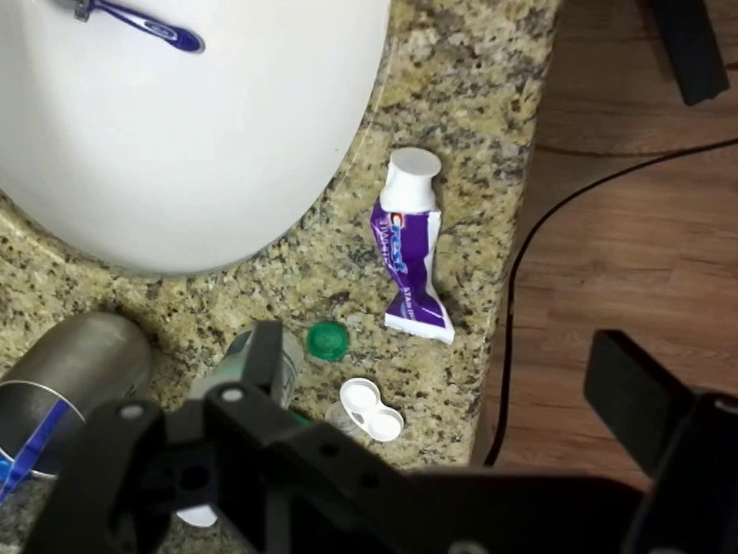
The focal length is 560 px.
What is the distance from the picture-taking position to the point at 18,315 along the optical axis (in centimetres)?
47.7

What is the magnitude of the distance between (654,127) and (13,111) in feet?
3.993

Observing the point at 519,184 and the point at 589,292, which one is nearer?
the point at 519,184

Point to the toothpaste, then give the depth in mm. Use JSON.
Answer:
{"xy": [408, 253], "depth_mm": 370}

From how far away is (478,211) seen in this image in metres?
0.382

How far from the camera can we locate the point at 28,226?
0.443m

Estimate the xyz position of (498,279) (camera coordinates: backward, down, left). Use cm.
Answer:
(-39.9, 0.2, -9.0)

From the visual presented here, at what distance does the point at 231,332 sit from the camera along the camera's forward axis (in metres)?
0.460

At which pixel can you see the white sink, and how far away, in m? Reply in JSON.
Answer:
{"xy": [176, 170], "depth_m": 0.412}

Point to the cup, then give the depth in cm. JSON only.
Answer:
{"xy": [102, 361], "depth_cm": 40.6}

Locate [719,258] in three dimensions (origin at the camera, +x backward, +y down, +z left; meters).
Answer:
(-1.356, -0.042, -0.807)

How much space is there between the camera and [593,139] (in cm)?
125.8

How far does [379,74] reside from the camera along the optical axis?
0.355 m

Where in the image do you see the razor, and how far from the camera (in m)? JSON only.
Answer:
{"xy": [151, 25], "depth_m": 0.369}

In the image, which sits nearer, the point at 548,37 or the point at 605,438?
the point at 548,37

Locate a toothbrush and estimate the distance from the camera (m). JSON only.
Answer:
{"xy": [36, 439], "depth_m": 0.395}

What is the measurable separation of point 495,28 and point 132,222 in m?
0.298

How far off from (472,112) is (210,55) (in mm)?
176

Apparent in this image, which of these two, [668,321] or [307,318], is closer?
[307,318]

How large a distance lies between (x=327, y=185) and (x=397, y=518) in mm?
330

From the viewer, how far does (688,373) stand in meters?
1.498

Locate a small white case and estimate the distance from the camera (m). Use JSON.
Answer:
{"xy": [372, 410], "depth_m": 0.453}

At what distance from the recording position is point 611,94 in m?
1.215
